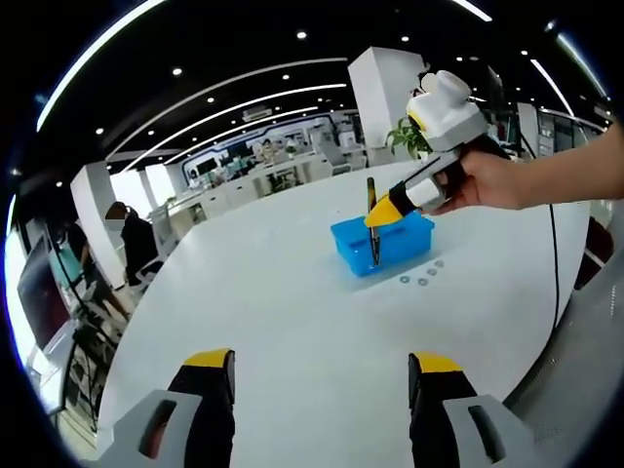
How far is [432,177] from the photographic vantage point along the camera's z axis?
16.9cm

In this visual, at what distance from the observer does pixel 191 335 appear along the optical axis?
29.7 cm

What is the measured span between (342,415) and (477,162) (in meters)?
0.285

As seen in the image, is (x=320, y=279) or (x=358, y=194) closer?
(x=320, y=279)

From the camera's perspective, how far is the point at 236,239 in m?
0.629

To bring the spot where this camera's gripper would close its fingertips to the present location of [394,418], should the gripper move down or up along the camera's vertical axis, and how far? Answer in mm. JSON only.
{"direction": "down", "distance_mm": 105}

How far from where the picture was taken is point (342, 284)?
337mm

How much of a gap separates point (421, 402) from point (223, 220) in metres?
0.989

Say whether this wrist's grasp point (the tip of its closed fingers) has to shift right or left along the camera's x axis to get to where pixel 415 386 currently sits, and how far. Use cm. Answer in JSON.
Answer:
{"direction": "right", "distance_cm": 4.1}

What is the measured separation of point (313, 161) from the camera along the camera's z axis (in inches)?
103.83

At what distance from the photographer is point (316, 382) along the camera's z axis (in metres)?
0.199

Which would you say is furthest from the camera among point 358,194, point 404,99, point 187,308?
point 404,99

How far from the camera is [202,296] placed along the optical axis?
1.300 ft

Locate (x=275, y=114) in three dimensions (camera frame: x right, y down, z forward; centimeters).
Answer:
(-120.7, -355.3, 436.7)

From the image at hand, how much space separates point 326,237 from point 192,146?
584.7 cm

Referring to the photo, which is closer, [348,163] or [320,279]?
[320,279]

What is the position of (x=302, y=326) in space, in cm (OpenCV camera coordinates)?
(-2.7, 10.6, 27.9)

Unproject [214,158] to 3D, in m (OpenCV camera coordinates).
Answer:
(-2.654, -2.292, 4.171)

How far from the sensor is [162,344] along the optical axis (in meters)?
0.282

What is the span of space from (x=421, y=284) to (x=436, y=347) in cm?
11.5

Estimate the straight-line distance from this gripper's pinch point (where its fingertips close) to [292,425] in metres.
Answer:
0.135

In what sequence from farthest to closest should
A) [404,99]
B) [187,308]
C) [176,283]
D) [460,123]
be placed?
[404,99], [176,283], [187,308], [460,123]

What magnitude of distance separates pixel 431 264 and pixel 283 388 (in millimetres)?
297

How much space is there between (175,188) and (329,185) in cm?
556.0

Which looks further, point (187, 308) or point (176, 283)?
point (176, 283)

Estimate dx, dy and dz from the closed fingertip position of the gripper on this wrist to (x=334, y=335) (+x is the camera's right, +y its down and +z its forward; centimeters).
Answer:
(1.3, 5.1, 13.7)

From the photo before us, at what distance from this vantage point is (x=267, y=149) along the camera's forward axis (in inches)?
176.45
